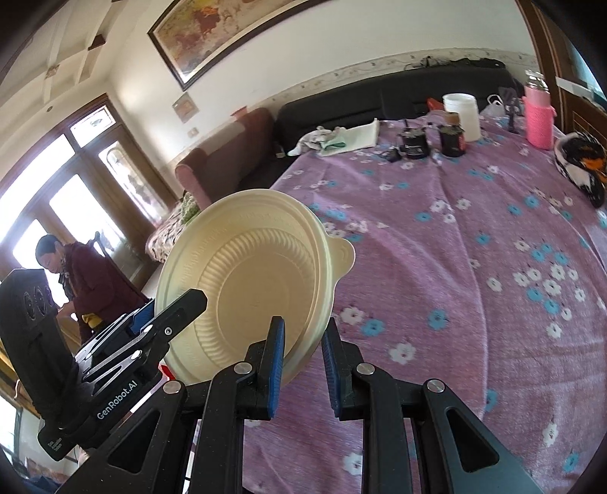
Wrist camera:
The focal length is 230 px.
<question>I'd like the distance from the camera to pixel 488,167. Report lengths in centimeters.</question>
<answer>30.2 cm</answer>
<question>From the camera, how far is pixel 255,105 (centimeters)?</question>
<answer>173.1 cm</answer>
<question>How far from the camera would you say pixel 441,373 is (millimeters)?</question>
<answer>166 mm</answer>
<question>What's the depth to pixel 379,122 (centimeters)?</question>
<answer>62.6 cm</answer>
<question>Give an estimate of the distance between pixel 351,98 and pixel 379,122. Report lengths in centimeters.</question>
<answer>92.3 cm</answer>
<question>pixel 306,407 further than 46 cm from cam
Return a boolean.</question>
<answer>False</answer>
